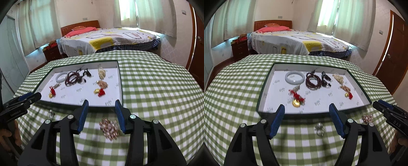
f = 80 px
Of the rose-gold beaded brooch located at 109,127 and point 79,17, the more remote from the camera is point 79,17.
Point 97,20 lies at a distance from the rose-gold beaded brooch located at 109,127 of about 3128 millimeters.
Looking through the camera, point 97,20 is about 2211 millimeters away.
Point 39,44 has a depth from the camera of 1542 millimeters.
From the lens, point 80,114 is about 82 millimeters away.
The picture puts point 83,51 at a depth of 674 millimeters.
